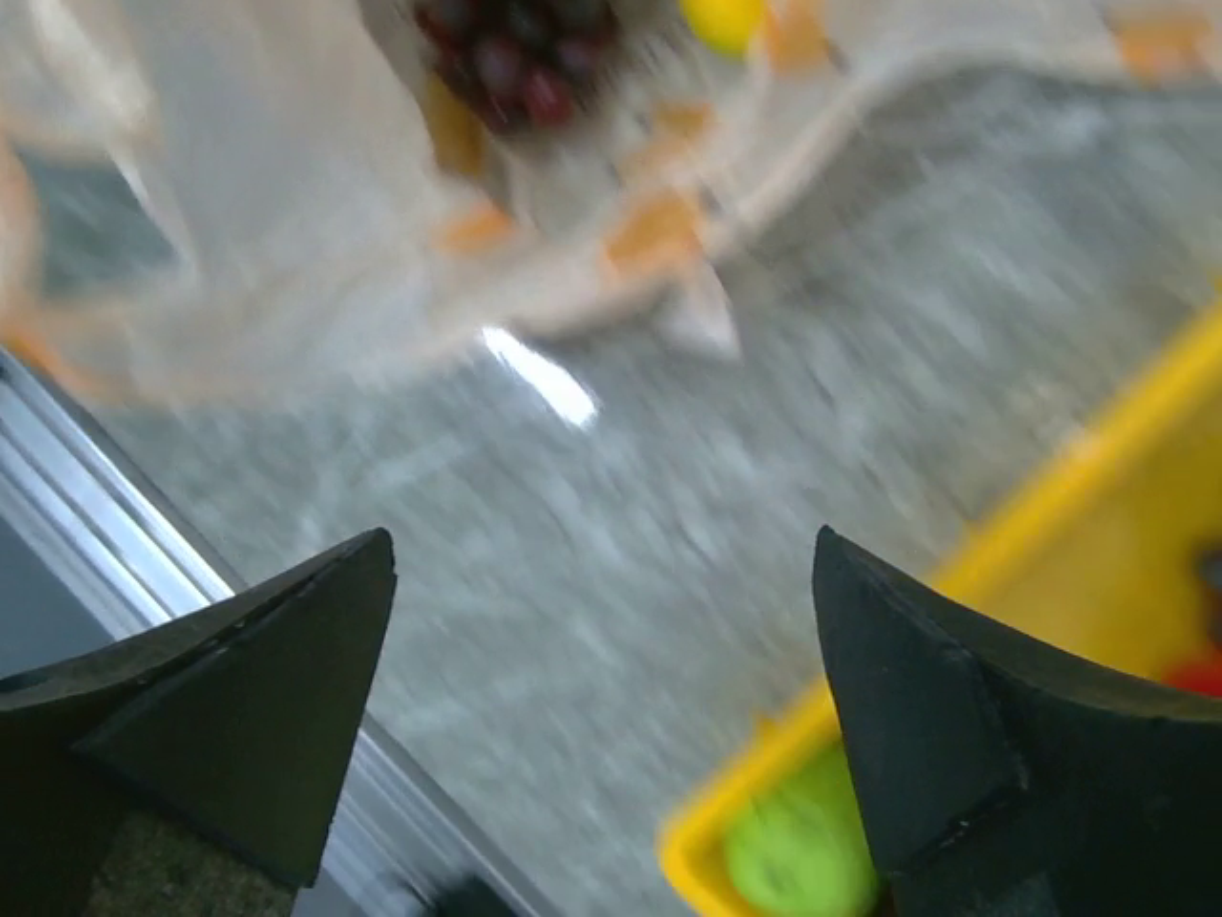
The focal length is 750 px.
> Grasp planning: width of the red fruit at 545,90 (cm)?
2.0 cm
